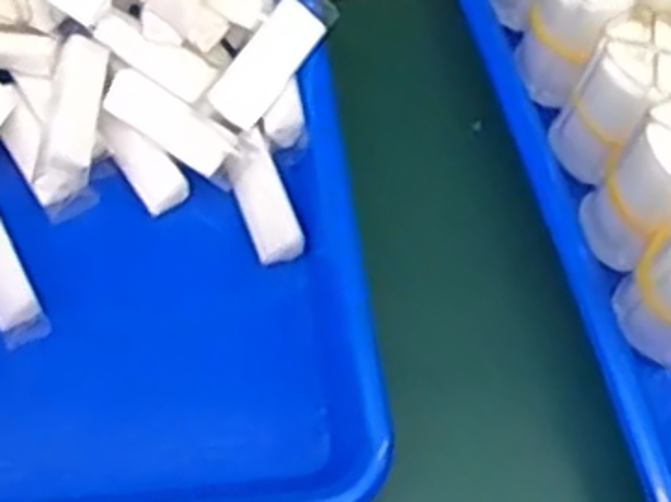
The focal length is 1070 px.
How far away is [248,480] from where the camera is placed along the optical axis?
405 mm

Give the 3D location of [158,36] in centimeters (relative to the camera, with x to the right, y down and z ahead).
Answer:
(-7.1, -8.7, 42.2)

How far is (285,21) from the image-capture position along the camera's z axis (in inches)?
17.09

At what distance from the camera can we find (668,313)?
0.392 meters

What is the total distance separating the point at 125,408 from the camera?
1.390 ft

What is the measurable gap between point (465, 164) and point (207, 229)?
0.388 ft

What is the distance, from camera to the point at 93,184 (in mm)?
436

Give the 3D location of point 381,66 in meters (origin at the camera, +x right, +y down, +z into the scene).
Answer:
(0.021, -0.083, 0.477)

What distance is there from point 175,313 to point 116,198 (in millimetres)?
54

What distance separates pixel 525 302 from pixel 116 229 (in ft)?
0.582

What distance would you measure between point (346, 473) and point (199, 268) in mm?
105

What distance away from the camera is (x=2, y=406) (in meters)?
0.422

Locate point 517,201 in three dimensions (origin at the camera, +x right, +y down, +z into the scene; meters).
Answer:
(0.078, -0.022, 0.471)

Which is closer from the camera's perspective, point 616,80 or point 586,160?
point 616,80

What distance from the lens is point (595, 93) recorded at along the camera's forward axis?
41.6 centimetres

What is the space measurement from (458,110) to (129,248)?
0.156 meters

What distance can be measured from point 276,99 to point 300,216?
0.049 metres

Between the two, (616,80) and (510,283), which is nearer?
(616,80)

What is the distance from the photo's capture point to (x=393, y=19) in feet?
1.604

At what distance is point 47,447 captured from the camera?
417mm
